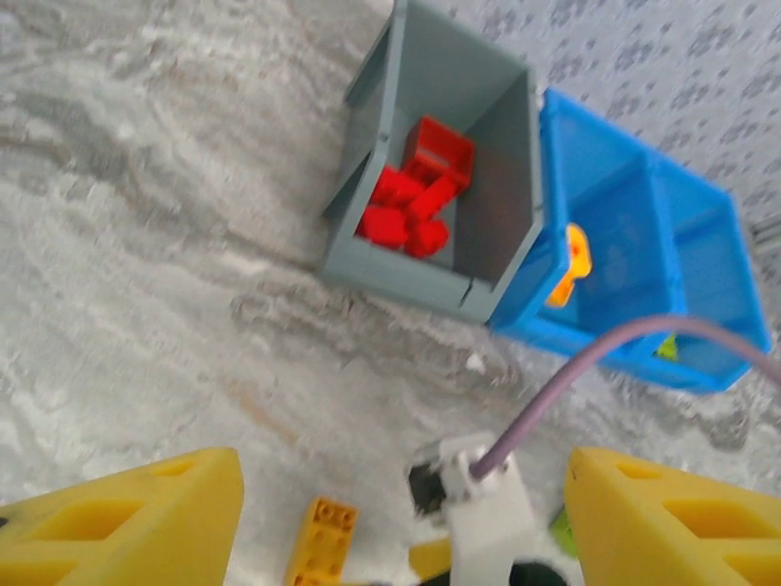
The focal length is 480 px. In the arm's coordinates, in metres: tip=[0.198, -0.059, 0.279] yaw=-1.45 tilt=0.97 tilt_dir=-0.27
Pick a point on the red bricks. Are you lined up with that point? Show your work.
Red bricks: pixel (409, 200)
Spot straight below the gripper: (205, 498)
Offset right in the image ≈ 0.136 m
Offset up in the image ≈ 0.254 m
Image right, in the arm's axes = (cos(yaw), sin(yaw)) = (cos(-1.45), sin(-1.45)) = (0.121, -0.993)
Image up, in the arm's axes = (-sin(yaw), cos(yaw)) = (0.993, 0.121)
Move = offset right · image right + offset up · image up = 0.136 · (0.121, -0.993) + 0.254 · (0.993, 0.121) = (0.269, -0.104) m
New position = tip + move = (0.198, -0.059) + (0.269, -0.104) = (0.467, -0.163) m
Length of the move = √(0.269² + (-0.104)²) = 0.288 m
Lined up (within 0.02 m)? 0.288 ≥ 0.02, so no
